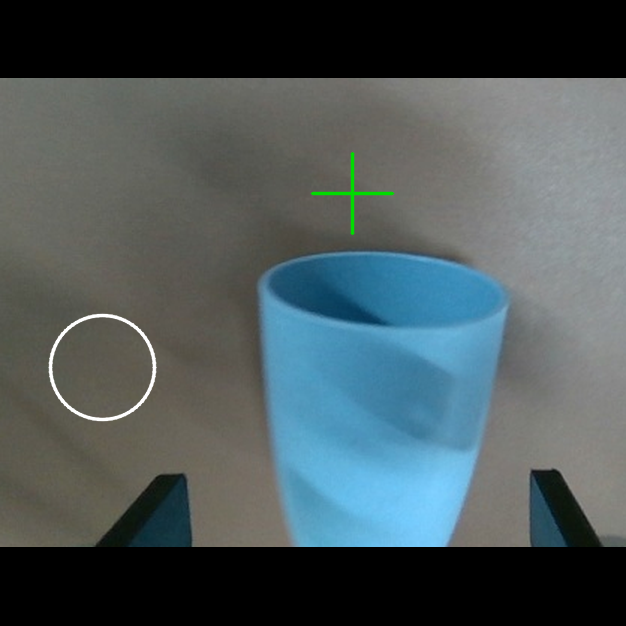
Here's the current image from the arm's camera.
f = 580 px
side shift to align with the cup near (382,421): 6 millimetres to the right
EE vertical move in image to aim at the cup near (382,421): up
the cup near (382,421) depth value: 152 millimetres
